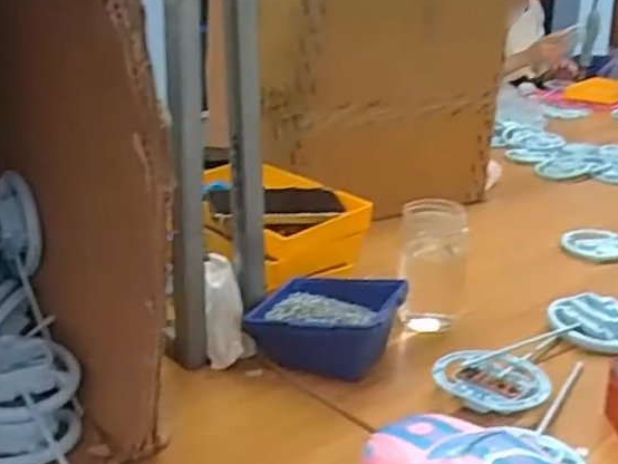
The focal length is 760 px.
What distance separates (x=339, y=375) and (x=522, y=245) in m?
0.428

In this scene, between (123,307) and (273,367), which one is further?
(273,367)

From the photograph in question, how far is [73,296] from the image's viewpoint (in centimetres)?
69.8

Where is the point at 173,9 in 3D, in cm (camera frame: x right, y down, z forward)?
(-11.7, -19.2, 64.9)

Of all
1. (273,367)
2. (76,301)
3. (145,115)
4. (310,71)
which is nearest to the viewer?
(145,115)

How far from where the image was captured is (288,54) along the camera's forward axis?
1.016 metres

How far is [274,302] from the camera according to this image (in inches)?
31.68

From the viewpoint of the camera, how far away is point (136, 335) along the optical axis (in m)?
0.606

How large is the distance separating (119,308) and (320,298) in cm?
25.3

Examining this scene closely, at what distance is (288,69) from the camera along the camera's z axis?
1029 mm

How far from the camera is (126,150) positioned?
0.553 m

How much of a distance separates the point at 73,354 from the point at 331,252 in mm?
333

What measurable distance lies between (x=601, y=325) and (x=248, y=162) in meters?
0.404

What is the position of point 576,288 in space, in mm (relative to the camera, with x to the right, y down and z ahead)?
(329, 69, 929)

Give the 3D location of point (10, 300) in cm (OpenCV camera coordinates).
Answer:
(-28.8, 6.6, 73.8)

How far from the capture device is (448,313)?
0.879m

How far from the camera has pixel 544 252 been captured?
3.402ft

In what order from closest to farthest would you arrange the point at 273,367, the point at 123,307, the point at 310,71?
the point at 123,307, the point at 273,367, the point at 310,71

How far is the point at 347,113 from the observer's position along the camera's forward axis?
1.071 meters

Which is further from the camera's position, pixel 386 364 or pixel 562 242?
pixel 562 242

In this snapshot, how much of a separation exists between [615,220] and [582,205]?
0.063m

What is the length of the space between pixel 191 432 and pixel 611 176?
0.967m

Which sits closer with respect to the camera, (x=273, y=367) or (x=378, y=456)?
(x=378, y=456)
